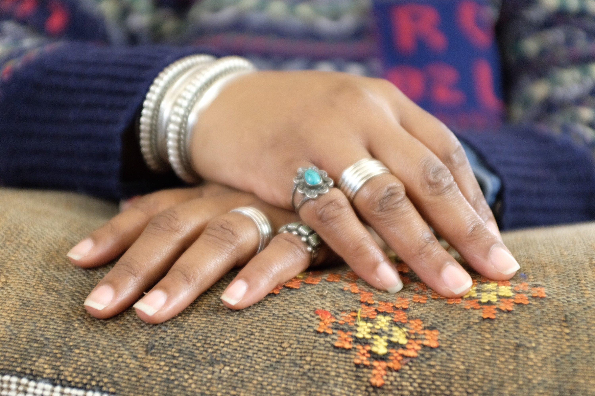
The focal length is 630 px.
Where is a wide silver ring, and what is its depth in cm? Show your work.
Location: (360, 176)
Opposite edges: (340, 189), (381, 162)
Size in pixels = sqrt((381 - 340)^2 + (189 - 162)^2) = 49 px
Physical size: about 2.1 cm
Distance = focal length * physical size / size in pixels = 630 * 2.1 / 49 = 27.0 cm
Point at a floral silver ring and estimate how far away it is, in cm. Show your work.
Location: (310, 185)
Opposite edges: (291, 201), (325, 172)
Size in pixels = sqrt((325 - 291)^2 + (201 - 172)^2) = 45 px
Physical size: about 1.9 cm
Distance = focal length * physical size / size in pixels = 630 * 1.9 / 45 = 26.6 cm
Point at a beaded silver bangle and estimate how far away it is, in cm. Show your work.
Location: (187, 108)
Opposite edges: (172, 167), (222, 58)
Size in pixels = sqrt((222 - 172)^2 + (167 - 58)^2) = 120 px
Physical size: about 6.1 cm
Distance = focal length * physical size / size in pixels = 630 * 6.1 / 120 = 32.0 cm
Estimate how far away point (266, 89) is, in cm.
30.5
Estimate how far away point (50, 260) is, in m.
0.253
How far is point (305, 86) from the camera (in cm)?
29.8
